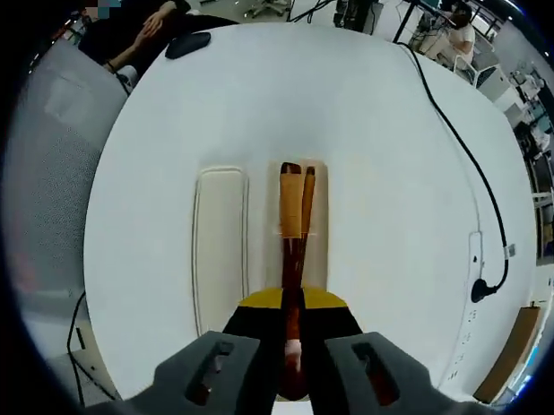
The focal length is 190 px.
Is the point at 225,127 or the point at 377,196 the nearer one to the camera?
the point at 377,196

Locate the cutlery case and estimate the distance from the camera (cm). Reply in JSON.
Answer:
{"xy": [316, 229], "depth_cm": 16.7}

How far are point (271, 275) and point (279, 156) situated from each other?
115 millimetres

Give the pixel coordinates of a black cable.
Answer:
(470, 154)

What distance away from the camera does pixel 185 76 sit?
8.99 inches

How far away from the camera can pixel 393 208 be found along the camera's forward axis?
0.172 m

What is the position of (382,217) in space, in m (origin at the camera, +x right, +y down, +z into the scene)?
(0.106, 0.010, 0.171)

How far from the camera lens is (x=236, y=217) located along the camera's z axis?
0.174 m

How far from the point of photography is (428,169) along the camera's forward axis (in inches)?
7.15

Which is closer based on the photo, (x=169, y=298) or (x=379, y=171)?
(x=169, y=298)

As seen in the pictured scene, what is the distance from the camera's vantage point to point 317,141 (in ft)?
0.625

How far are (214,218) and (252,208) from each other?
0.038 metres

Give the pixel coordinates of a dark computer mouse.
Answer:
(187, 45)

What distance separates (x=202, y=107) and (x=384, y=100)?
250 mm

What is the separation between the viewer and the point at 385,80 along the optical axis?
0.218 m

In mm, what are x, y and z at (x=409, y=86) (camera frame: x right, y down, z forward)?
(226, -210, 217)

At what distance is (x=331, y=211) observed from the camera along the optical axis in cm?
17.4

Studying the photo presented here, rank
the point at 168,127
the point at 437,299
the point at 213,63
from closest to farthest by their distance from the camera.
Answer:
the point at 437,299, the point at 168,127, the point at 213,63

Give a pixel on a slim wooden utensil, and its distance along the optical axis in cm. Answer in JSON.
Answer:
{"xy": [291, 255], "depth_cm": 12.2}

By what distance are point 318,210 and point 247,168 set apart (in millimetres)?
81

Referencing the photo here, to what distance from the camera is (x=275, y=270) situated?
16.1 centimetres
